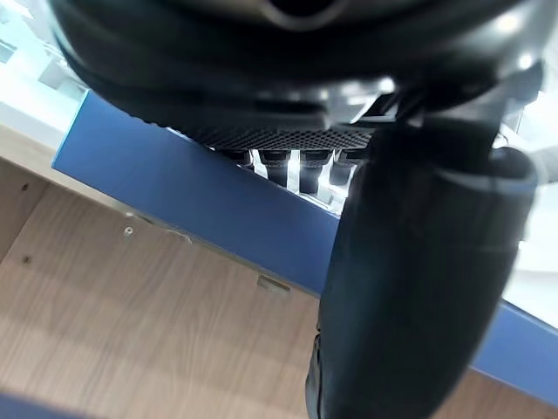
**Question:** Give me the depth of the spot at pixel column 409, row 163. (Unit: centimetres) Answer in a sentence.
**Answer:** The camera depth at the spot at pixel column 409, row 163 is 5.2 centimetres.

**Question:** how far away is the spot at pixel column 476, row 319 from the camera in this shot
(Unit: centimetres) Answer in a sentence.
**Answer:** Relative to the camera, the spot at pixel column 476, row 319 sits at a depth of 5.2 centimetres.

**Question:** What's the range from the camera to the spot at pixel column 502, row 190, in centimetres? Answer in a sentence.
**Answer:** The spot at pixel column 502, row 190 appears at a camera distance of 4.6 centimetres.

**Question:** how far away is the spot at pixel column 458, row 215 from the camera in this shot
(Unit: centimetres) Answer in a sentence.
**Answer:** The camera depth at the spot at pixel column 458, row 215 is 4.9 centimetres.

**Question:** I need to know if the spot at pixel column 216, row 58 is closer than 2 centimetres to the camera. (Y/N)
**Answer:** N

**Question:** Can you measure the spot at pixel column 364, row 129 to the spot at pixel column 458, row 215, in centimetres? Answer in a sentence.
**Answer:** The straight-line distance between the spot at pixel column 364, row 129 and the spot at pixel column 458, row 215 is 2.8 centimetres.

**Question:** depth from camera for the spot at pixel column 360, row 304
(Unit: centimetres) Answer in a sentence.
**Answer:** In this image, the depth of the spot at pixel column 360, row 304 is roughly 6.3 centimetres.

